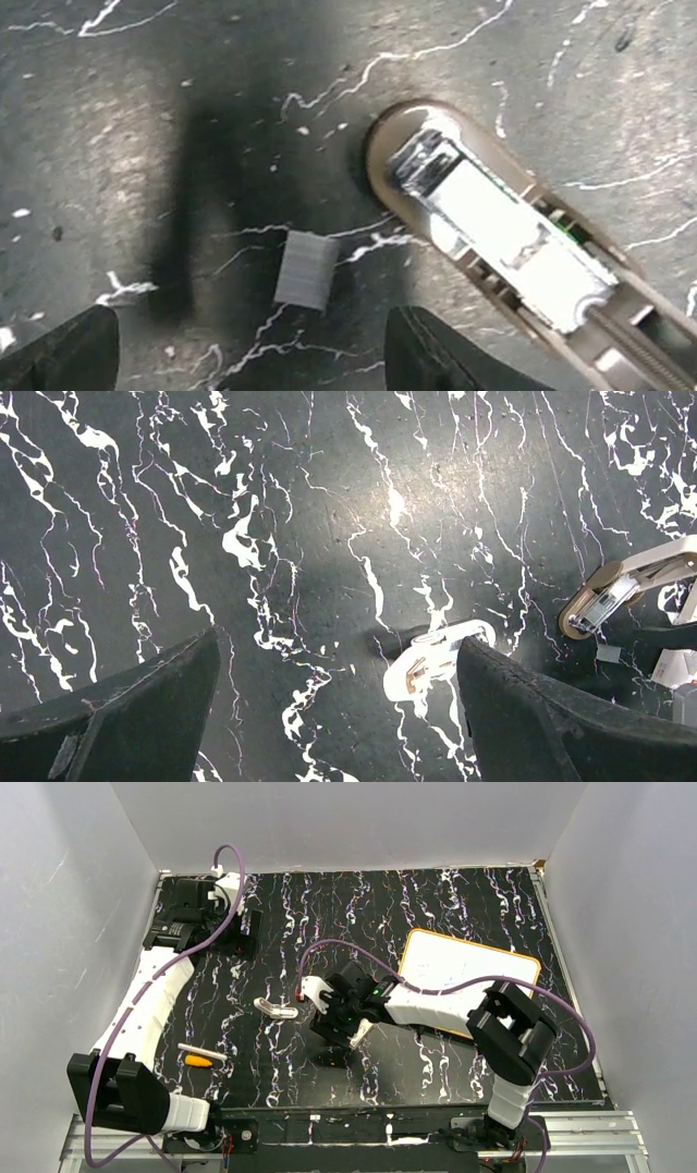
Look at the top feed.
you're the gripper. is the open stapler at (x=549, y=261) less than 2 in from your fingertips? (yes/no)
No.

